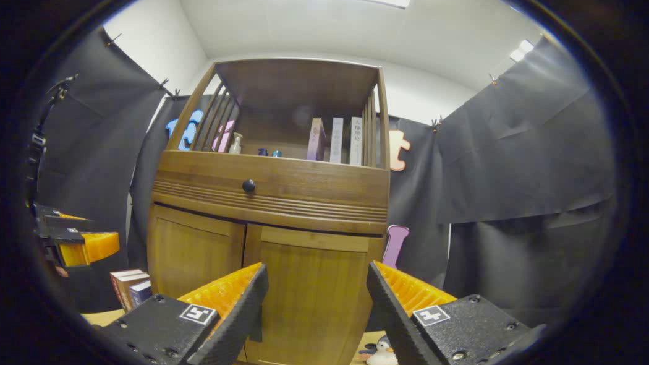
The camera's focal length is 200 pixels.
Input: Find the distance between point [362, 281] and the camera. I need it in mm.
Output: 342 mm.
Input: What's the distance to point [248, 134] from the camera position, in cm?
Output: 80.9 cm.
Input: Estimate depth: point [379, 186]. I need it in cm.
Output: 38.3 cm.
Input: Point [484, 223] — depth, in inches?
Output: 23.2 in.
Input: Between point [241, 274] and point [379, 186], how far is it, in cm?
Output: 32.3 cm.
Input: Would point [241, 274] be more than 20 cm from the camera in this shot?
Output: No.
